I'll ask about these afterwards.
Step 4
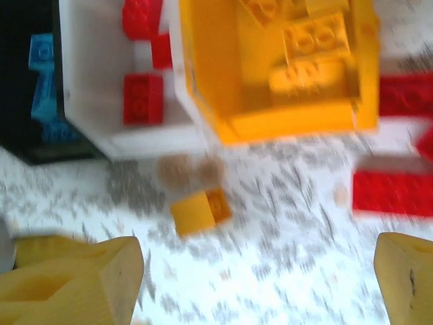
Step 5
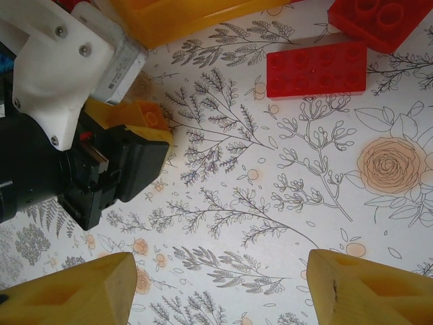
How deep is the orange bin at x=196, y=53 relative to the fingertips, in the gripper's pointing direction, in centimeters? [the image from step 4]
15.5 cm.

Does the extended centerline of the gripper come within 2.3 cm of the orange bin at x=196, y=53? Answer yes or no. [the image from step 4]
No.

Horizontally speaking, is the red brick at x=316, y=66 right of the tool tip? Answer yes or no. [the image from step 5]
Yes.

